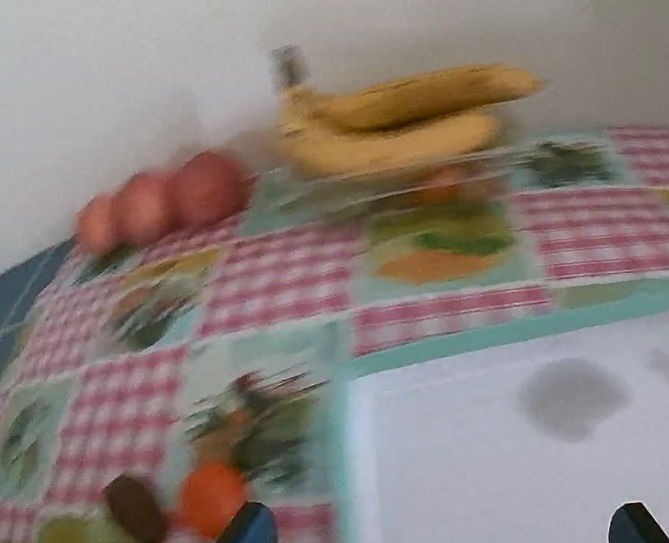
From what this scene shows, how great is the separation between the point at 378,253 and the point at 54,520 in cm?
30.8

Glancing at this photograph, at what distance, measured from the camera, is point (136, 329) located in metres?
0.370

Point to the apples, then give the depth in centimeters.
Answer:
[166, 201], 47.5 centimeters

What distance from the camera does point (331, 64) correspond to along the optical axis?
0.453m

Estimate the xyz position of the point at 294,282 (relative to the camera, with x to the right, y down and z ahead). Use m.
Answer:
(-0.029, 0.007, 0.343)

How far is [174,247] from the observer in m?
0.463

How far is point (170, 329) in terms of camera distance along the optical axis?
1.161 ft

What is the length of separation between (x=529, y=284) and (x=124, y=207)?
40.8 centimetres

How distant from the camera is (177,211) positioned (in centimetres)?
46.1

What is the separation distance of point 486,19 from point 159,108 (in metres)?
0.361

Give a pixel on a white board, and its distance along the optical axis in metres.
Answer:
(481, 469), 0.196 metres

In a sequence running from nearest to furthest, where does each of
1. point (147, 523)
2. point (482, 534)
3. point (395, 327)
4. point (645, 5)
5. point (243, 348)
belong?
point (482, 534)
point (147, 523)
point (395, 327)
point (243, 348)
point (645, 5)

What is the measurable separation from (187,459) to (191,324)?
0.377 ft

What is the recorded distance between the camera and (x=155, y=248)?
481mm

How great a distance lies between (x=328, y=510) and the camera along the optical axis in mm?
209

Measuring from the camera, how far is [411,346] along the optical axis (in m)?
0.231

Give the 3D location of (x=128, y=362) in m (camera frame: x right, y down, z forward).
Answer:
(-0.168, 0.063, 0.344)

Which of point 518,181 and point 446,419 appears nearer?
point 446,419

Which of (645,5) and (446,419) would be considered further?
(645,5)
